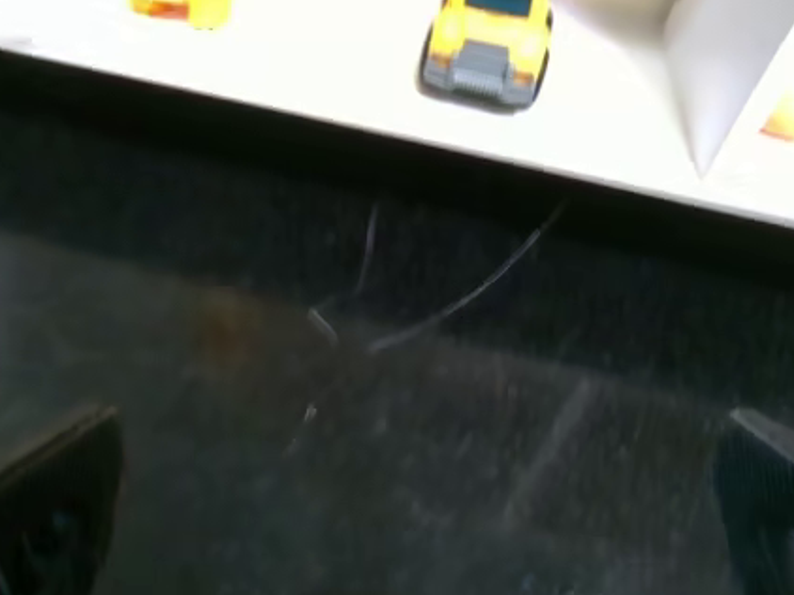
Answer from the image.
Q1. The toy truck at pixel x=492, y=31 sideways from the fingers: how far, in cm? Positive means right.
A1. 3.8

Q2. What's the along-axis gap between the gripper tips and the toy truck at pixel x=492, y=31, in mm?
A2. 242

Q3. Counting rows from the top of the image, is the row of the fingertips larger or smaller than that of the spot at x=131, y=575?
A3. smaller

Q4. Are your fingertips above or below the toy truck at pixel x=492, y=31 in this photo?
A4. below

